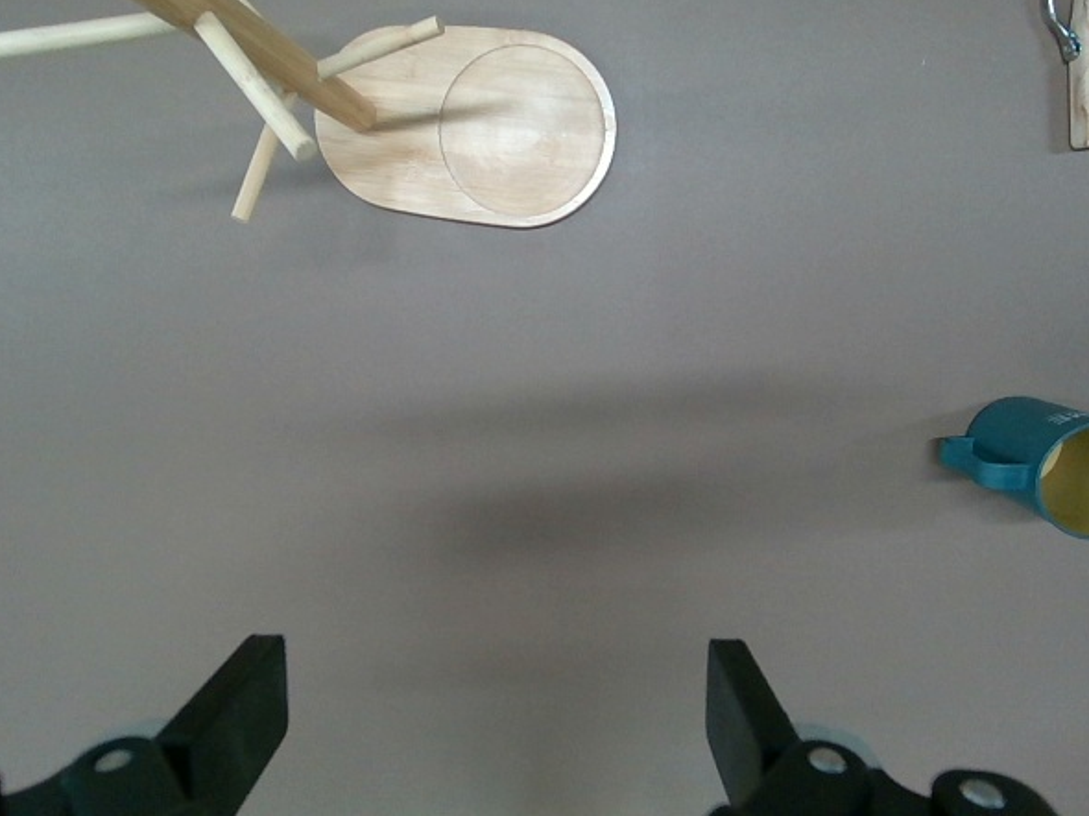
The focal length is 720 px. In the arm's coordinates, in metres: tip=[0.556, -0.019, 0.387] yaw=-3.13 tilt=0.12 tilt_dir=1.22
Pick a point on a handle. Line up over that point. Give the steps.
Handle: at (995, 475)
Going straight down, the gripper lands at: (553, 358)
Gap right in the picture ≈ 0.298 m
Gap up in the picture ≈ -0.070 m
Picture right, in the arm's axes = (cos(yaw), sin(yaw)) = (cos(-3.13), sin(-3.13)) = (-1.000, -0.012)
Picture up, in the arm's axes = (-sin(yaw), cos(yaw)) = (0.012, -1.000)
Move = gap right · picture right + gap up · picture up = 0.298 · (-1.000, -0.012) + (-0.070) · (0.012, -1.000) = (-0.299, 0.066) m
New position = tip + move = (0.556, -0.019) + (-0.299, 0.066) = (0.257, 0.047) m
Distance to move = √((-0.299)² + 0.066²) = 0.306 m
Lined up before the move (within 0.02 m)? 0.306 ≥ 0.02, so no
